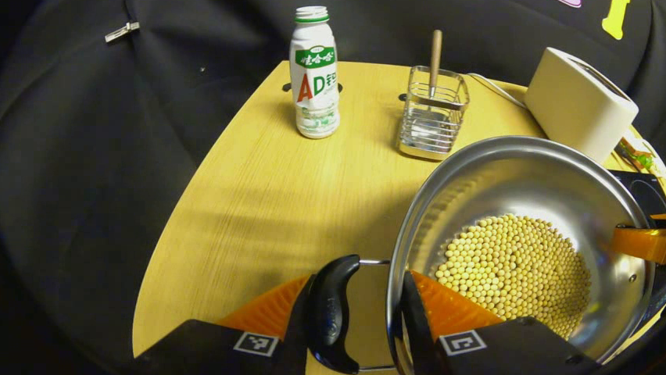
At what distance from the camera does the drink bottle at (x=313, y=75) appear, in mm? 259 mm.
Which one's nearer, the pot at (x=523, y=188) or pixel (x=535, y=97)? The pot at (x=523, y=188).
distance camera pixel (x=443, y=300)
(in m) 0.10 m.
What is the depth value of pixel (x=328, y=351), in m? 0.09 m.
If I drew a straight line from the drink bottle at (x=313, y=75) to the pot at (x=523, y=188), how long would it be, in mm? 260 mm.
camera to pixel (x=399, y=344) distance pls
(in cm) 9 cm.
